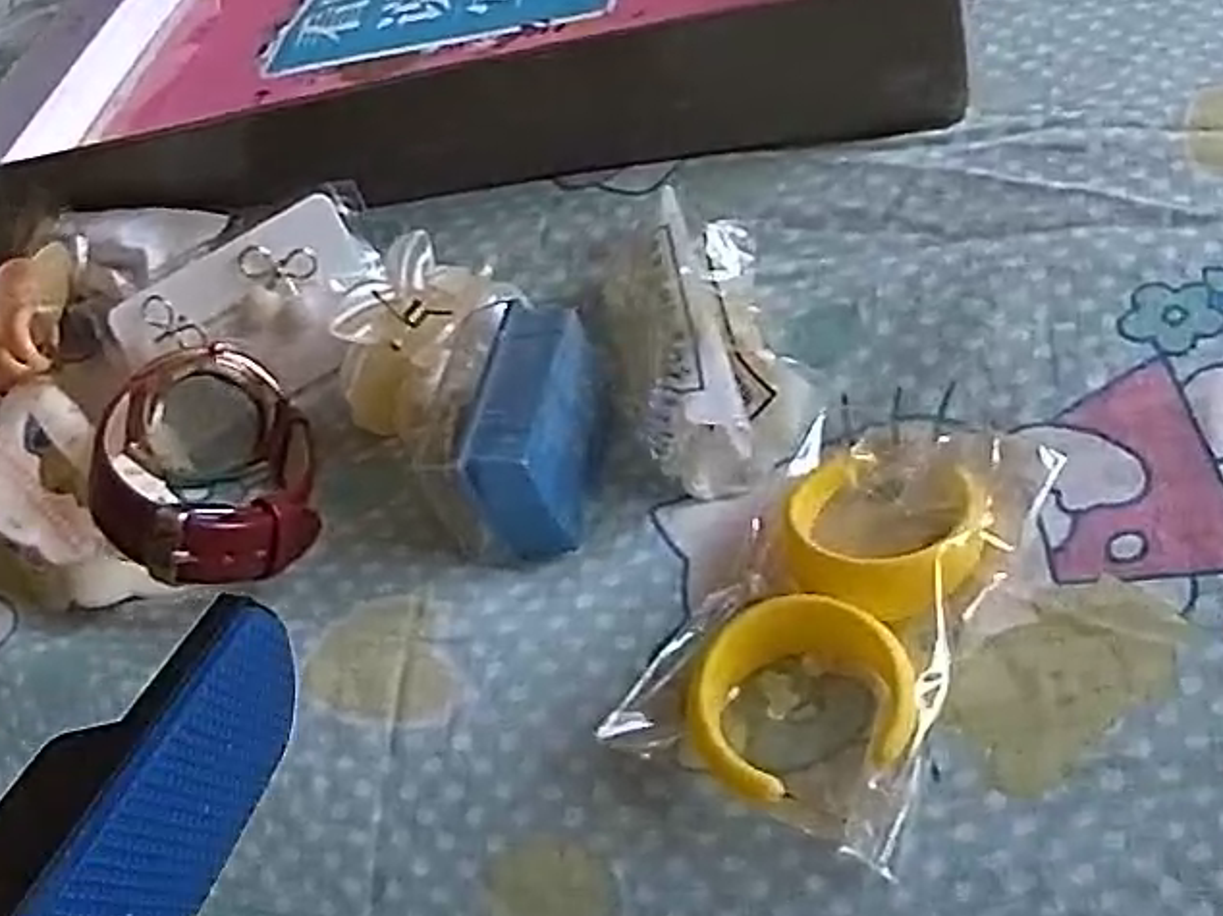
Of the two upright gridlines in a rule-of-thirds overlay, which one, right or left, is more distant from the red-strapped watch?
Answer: Right
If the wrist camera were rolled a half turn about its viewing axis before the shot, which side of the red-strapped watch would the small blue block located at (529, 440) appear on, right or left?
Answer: Left
